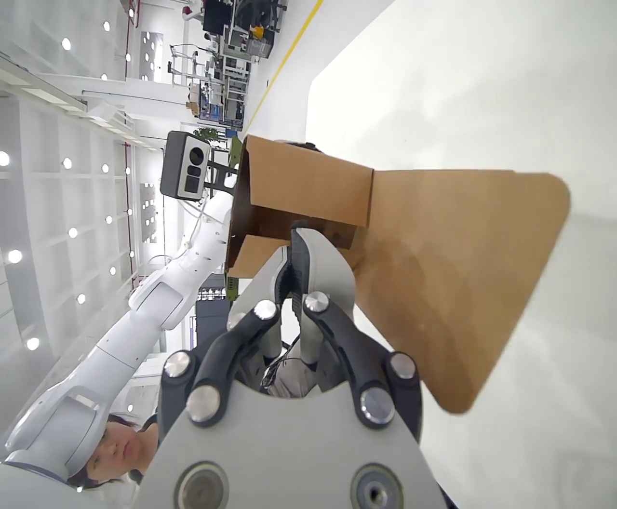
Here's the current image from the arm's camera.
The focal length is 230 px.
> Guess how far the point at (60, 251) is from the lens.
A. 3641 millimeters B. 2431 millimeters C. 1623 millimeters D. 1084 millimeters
A
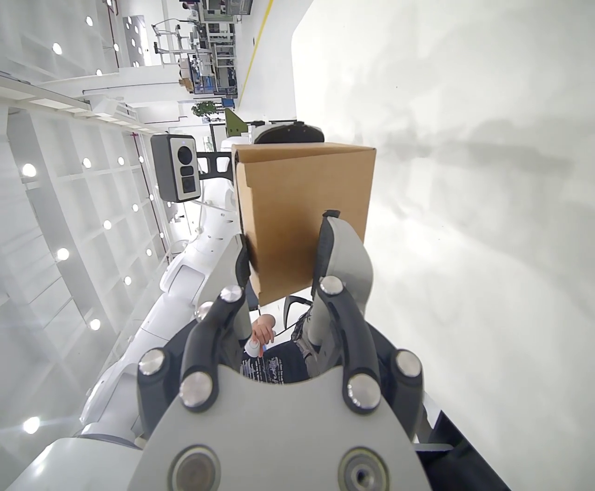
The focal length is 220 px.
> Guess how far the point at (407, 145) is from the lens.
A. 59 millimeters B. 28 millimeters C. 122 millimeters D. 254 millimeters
D
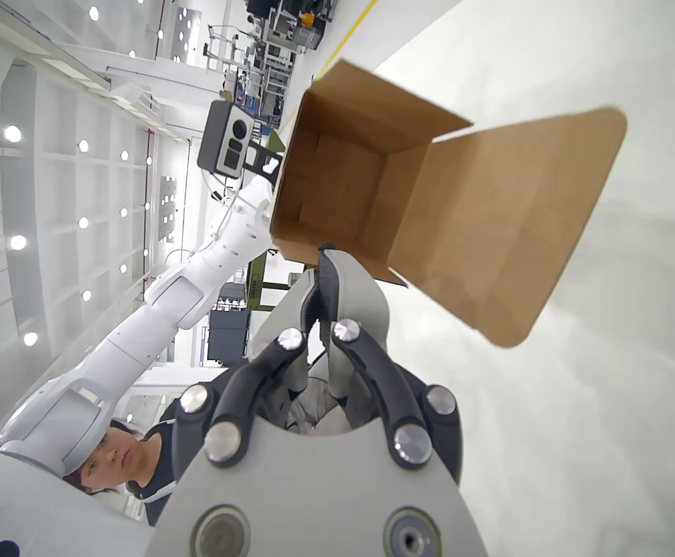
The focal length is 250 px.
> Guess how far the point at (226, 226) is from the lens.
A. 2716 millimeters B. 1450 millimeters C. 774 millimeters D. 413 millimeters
D
